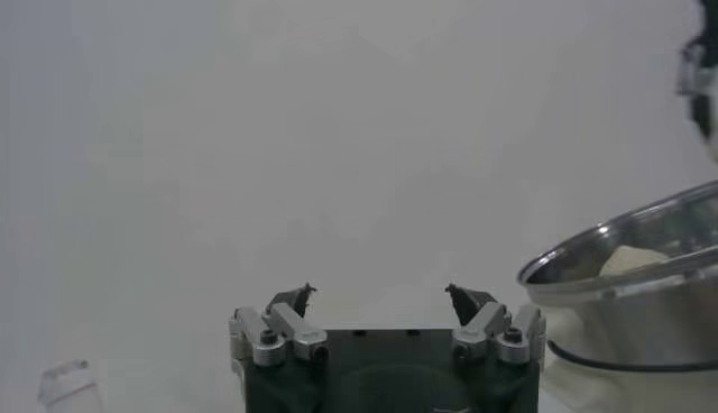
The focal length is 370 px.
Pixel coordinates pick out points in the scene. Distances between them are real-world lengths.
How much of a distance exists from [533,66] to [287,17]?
1.525 feet

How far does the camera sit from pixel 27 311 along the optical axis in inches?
24.01

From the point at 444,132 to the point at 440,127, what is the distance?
0.013 metres

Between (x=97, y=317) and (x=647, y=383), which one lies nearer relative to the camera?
(x=647, y=383)

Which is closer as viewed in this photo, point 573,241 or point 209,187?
point 573,241

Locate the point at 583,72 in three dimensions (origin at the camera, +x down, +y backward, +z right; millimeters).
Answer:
(-257, -694, 424)

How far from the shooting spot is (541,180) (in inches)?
26.47

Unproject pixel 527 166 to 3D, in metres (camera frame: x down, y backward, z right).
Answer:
(-0.076, -0.674, 0.306)

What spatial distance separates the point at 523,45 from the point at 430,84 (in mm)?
201

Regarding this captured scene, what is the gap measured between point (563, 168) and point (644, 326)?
1.574 ft

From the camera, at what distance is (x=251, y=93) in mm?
647

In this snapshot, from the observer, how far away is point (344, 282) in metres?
0.640

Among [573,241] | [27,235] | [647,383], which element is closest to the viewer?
[647,383]

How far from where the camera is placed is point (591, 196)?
26.37 inches

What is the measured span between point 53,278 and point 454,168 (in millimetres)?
714

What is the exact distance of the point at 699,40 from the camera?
408 millimetres

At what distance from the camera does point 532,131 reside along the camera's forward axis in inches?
26.80

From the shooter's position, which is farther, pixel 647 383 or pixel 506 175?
pixel 506 175

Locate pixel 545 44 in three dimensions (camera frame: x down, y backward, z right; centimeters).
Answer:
(-31.2, -69.8, 35.3)

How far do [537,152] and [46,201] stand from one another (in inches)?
34.03

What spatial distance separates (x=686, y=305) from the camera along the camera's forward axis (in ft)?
0.781

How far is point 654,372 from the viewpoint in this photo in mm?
259

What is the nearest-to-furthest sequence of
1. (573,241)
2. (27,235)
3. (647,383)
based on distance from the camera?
(647,383) < (573,241) < (27,235)
